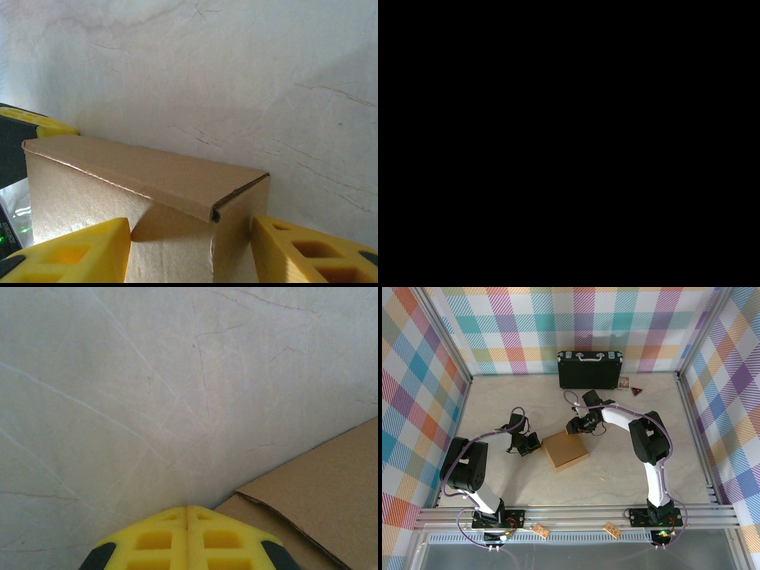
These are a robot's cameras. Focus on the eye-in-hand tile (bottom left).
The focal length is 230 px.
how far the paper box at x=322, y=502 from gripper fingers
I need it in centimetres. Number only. 5.0
